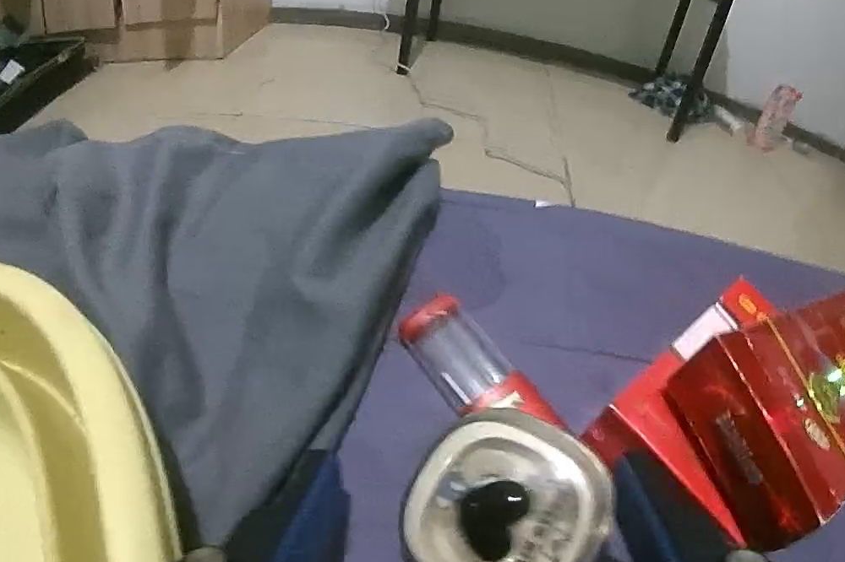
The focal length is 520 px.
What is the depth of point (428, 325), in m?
0.168
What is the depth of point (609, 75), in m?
1.828
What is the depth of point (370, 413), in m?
0.156
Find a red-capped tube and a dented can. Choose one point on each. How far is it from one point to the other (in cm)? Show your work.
Red-capped tube: at (471, 363), depth ≈ 16.5 cm
Dented can: at (504, 523), depth ≈ 11.1 cm
Gap in the image plane ≈ 3.5 cm
Depth gap = 16.5 - 11.1 = 5.4 cm
Distance = √(gap in the image plane² + depth gap²) = √(3.5² + 5.4²) = 6.4 cm
